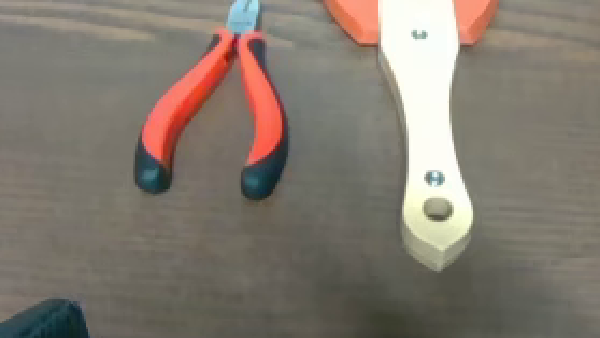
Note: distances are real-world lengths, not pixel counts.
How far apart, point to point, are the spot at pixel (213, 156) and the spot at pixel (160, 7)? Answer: ~9.4 cm
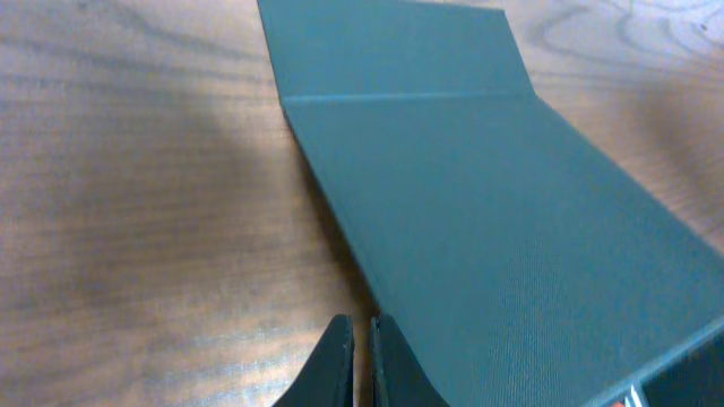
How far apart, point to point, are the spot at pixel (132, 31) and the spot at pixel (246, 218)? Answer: ~10.8 cm
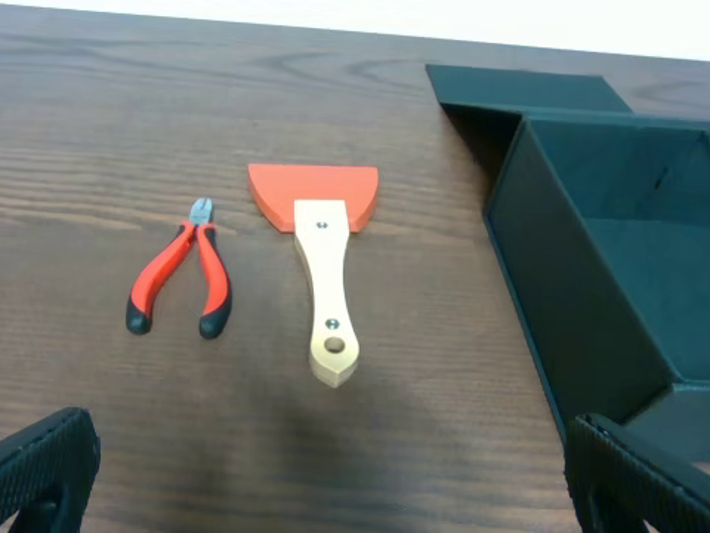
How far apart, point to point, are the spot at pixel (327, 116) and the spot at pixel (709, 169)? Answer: ~28.4 cm
